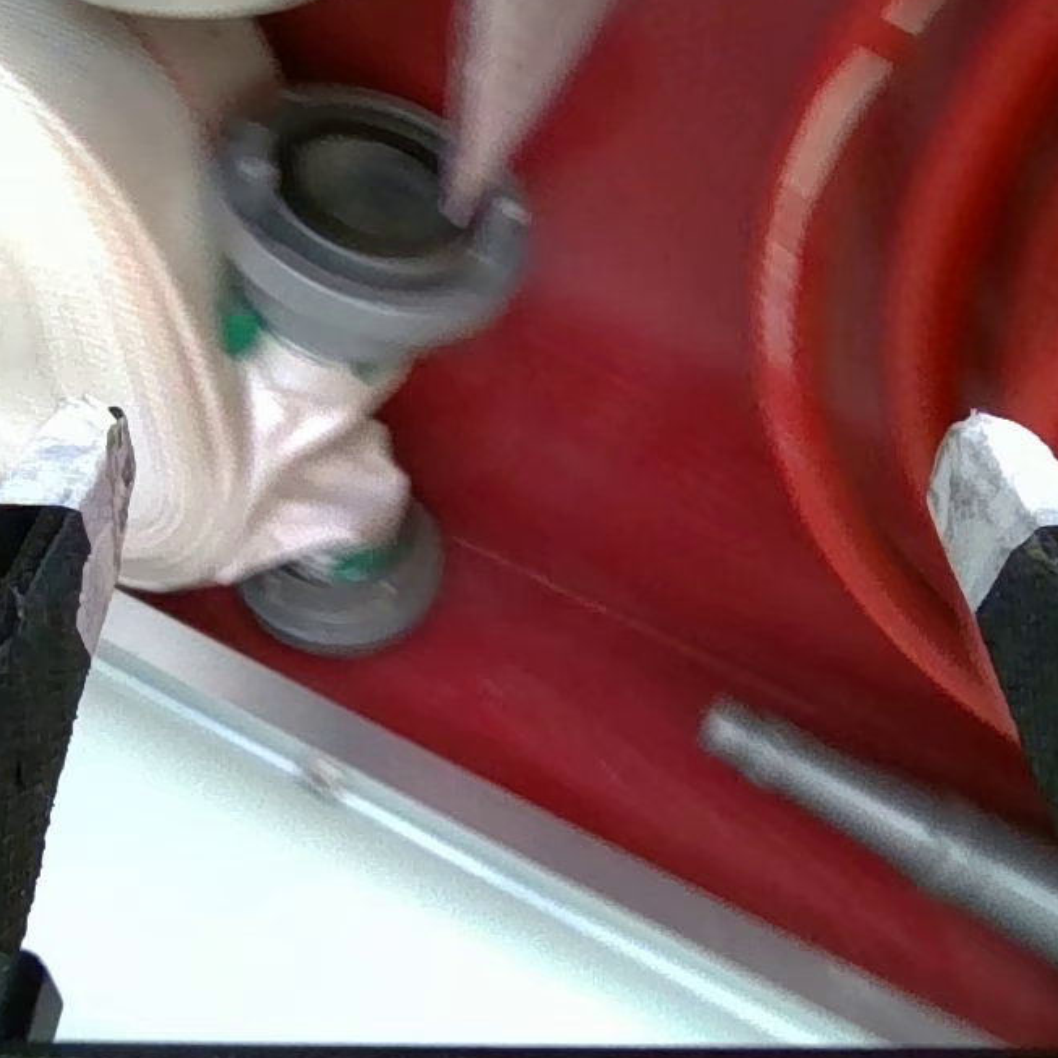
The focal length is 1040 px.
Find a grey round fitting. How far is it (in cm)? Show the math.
Pixel: (375, 279)
Edges: (221, 225), (527, 225)
Size in pixels = 527 - 221 = 306 px
True size ≈ 10.6 cm
Depth = focal length * true size / size in pixels = 1040 * 10.6 / 306 = 36.0 cm
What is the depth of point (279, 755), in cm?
45.6
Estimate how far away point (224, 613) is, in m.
0.535
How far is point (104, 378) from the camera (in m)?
0.391
